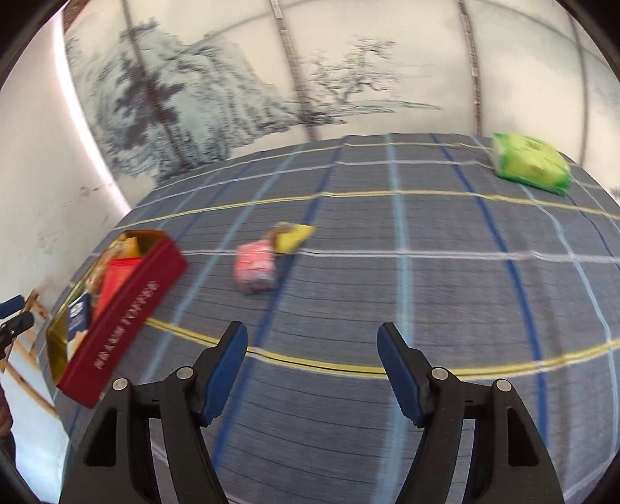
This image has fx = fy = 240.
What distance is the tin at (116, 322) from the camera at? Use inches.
It's about 7.2 inches away.

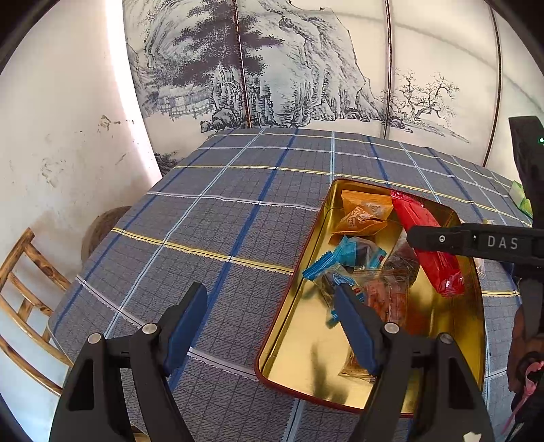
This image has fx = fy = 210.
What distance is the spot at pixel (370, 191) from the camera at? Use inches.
It's about 9.3 inches away.

